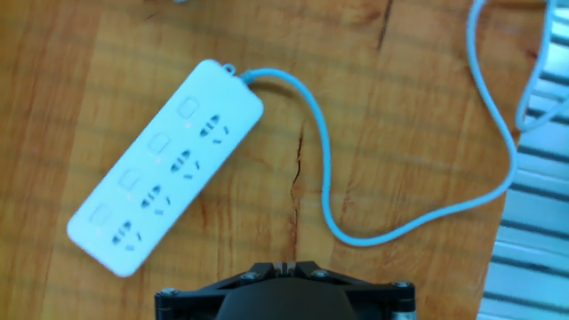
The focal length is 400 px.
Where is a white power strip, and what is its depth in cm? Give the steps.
Pixel: (153, 183)
Endpoints: (93, 256), (238, 78)
Size in the image = √((238 - 93)² + (256 - 78)²) = 230 px
Physical size ≈ 21.2 cm
Distance = focal length · physical size / size in the image = 400 · 21.2 / 230 = 36.9 cm
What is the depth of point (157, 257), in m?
0.405
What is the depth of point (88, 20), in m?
0.390
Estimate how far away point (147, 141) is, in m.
0.371
